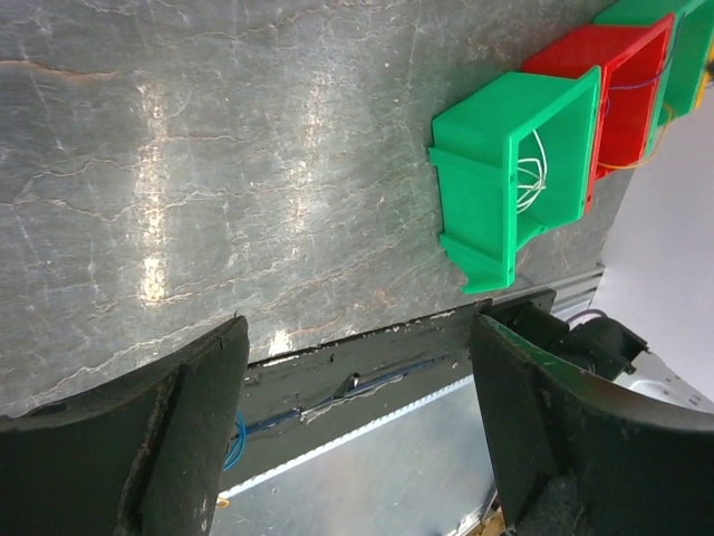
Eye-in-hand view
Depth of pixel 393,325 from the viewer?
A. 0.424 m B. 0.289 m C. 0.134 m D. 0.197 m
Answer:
A.
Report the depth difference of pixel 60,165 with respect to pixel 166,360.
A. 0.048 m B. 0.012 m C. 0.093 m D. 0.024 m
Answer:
C.
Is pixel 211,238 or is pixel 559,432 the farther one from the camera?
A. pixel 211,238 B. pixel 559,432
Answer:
A.
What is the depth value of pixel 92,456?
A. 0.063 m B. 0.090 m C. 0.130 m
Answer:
A.
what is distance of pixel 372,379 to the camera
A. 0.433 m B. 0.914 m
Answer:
A.
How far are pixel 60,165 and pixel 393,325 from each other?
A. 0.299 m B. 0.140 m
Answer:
A.
